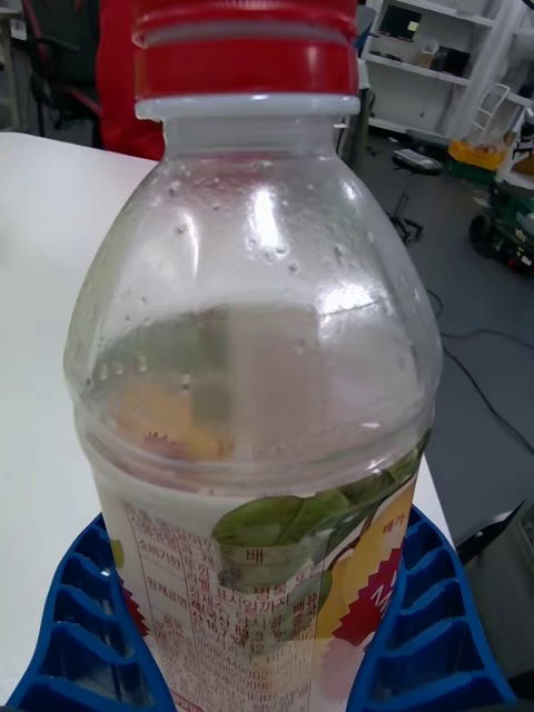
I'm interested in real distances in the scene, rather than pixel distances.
Prompt: How far is the point at (41, 75) to the point at (30, 234)? Tell me briefly.
Response: They're about 2.20 m apart.

Prompt: What distance is the point at (455, 284) from the camera at? Tell me briefly.
Response: It's about 2.57 m away.

Prompt: From the camera, how far is the point at (493, 105)? Tell me briefly.
Response: It's 4.16 m away.

Prompt: How far does the point at (41, 75) lie from the point of view of this shot? Tell me briefly.
Response: I'd say 2.10 m.

Prompt: please estimate depth for the point at (30, 234)
Tell me briefly.
Response: Around 0.48 m.

Prompt: Okay, the point at (495, 67) versus the point at (77, 218): which one's closer to the camera? Tell me briefly.
Response: That would be the point at (77, 218).

Prompt: How far are the point at (493, 105) and the point at (478, 299) from each other? Tell me briefly.
Response: I'd say 2.86 m.

